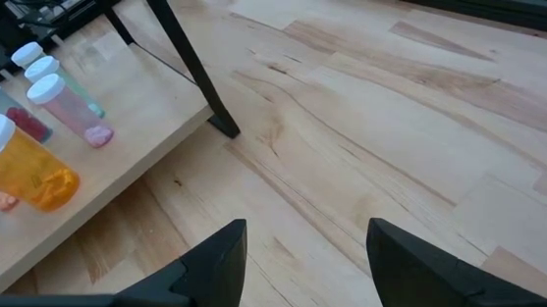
the pale round cap at column 44, row 67 sideways distance from gripper ... 19.9 cm left
Wrist-cam up/down from the tool axis toward the white bottle cap at column 44, row 89 ... up
Cam-frame gripper up/down to face the pale round cap at column 44, row 67 ... up
the white bottle cap at column 44, row 89 horizontal side vs hand ... left
sensor-to-white bottle cap at column 44, row 89 distance ... 23.6 cm
